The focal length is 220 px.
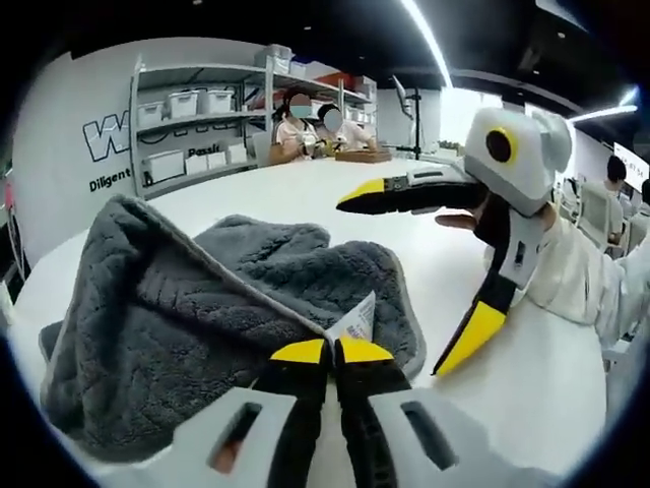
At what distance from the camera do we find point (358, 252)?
169mm

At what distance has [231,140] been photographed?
7.328 ft

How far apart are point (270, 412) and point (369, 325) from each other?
0.100m

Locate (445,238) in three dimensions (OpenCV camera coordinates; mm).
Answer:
(168, -7, 279)

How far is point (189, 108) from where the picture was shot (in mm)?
1335

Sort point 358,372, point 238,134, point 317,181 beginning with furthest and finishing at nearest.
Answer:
1. point 238,134
2. point 317,181
3. point 358,372

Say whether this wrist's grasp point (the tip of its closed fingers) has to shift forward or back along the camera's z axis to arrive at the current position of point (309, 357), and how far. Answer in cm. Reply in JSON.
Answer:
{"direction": "back", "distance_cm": 4.1}

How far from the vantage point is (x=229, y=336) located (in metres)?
0.107

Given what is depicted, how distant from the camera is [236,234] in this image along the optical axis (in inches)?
9.88

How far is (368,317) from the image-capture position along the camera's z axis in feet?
0.449

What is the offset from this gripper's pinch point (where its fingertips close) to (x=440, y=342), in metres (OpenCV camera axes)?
(0.083, 0.021, 0.004)

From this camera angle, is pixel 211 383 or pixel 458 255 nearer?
pixel 211 383

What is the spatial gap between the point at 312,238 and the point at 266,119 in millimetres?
2419

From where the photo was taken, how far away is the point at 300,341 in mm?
116

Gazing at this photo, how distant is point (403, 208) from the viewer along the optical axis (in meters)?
0.185

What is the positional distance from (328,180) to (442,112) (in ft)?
19.512

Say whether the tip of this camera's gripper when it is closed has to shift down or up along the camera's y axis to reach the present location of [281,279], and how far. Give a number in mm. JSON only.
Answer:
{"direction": "up", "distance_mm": 23}

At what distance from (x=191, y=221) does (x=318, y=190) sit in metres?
0.305

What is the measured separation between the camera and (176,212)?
423 millimetres

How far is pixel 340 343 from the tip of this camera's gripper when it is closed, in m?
0.024

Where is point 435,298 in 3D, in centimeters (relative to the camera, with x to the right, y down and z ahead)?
(9.5, 4.9, 17.1)

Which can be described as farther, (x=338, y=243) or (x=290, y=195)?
(x=290, y=195)

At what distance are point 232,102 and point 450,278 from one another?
3.139 m

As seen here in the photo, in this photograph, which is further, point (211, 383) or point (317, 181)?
point (317, 181)

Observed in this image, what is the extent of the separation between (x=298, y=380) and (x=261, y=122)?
128.10 inches

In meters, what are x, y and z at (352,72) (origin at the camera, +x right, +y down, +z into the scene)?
(0.572, -4.120, 3.961)

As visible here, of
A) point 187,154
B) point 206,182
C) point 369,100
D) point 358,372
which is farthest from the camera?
point 369,100
